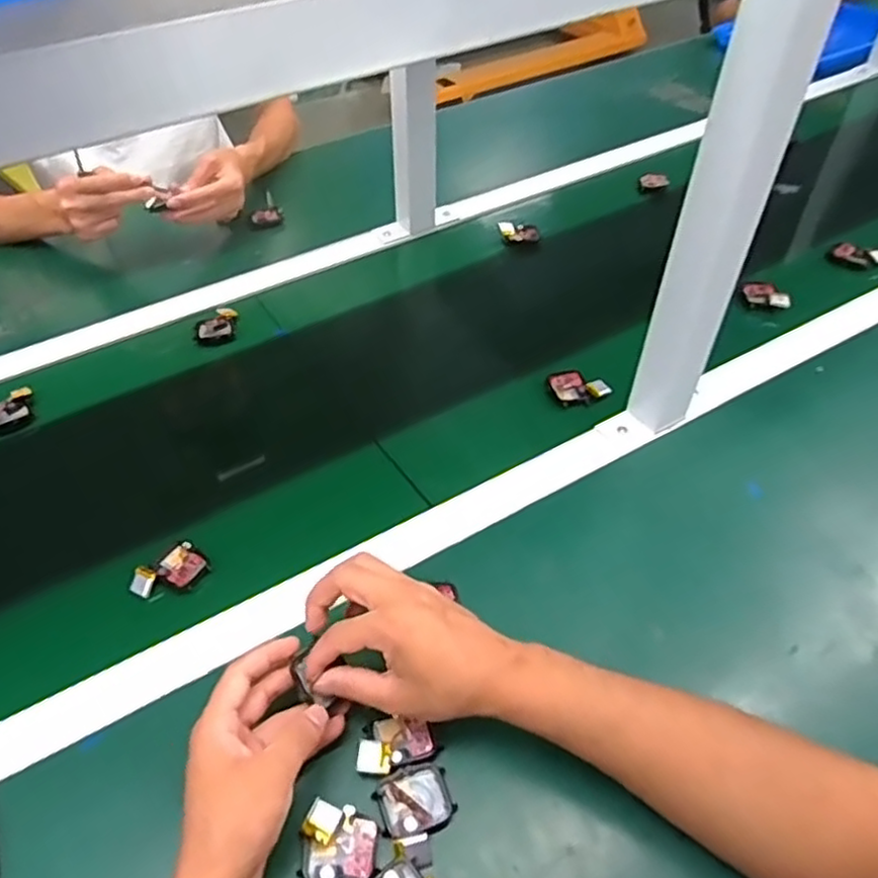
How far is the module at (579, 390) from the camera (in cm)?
69.9
